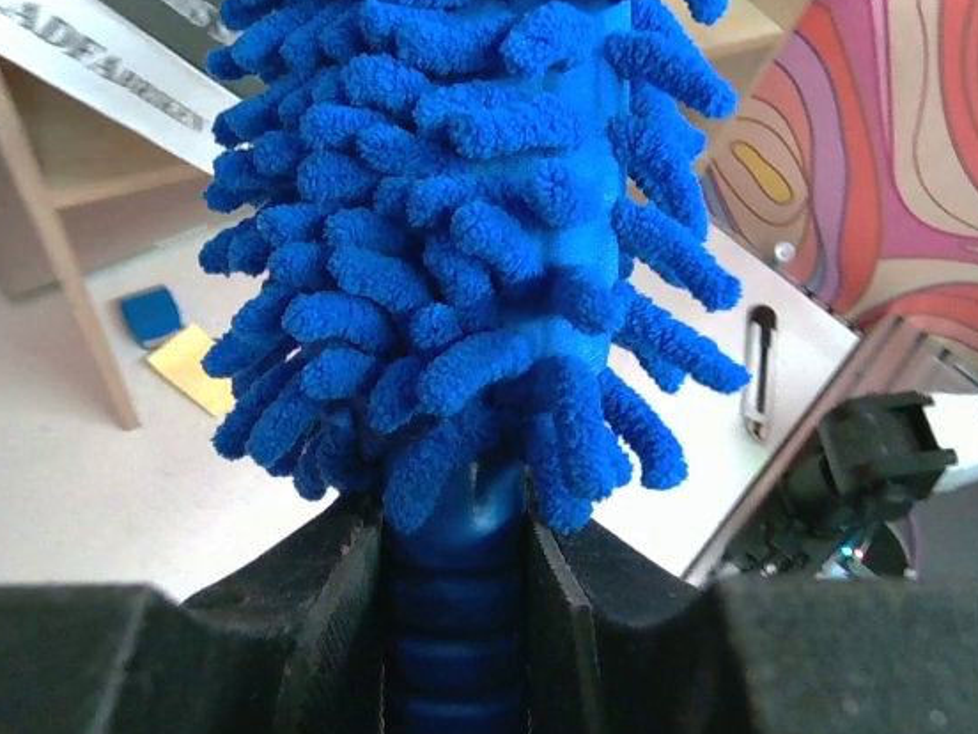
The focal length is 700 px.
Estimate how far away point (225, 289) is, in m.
0.630
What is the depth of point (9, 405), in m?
0.535
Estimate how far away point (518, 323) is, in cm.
10.3
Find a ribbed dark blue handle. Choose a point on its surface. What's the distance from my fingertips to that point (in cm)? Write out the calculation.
Where the fingertips would meet: pixel (454, 467), depth ≈ 14.9 cm
Ribbed dark blue handle: pixel (456, 726), depth ≈ 10.5 cm
Ahead = object depth - fingertip depth = 10.5 - 14.9 = -4.4 cm
Right of the fingertips ≈ 0.1 cm
Down from the fingertips ≈ 3.4 cm
Total distance = sqrt(ahead^2 + right^2 + down^2) = sqrt((-4.4)^2 + 0.1^2 + 3.4^2) = 5.6 cm
